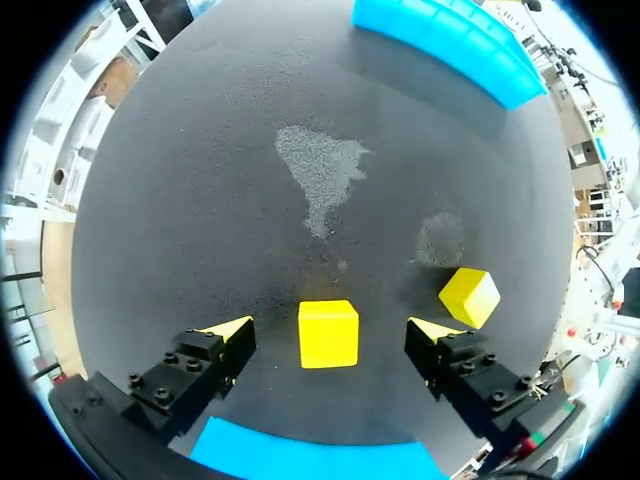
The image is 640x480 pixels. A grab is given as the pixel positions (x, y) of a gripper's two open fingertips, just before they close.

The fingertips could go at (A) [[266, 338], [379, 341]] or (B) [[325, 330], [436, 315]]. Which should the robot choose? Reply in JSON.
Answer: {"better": "A", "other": "finger_hits_object"}

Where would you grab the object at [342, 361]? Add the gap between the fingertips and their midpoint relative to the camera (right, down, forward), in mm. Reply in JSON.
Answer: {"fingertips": [[281, 328], [367, 325]], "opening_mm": 52, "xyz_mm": [-3, 50, 119]}

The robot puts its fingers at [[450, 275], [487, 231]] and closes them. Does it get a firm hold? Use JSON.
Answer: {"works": false, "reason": "finger_hits_object"}

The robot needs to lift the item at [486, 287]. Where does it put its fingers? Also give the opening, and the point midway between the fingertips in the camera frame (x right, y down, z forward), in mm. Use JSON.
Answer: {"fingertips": [[441, 322], [482, 270]], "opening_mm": 53, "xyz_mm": [100, 38, 130]}

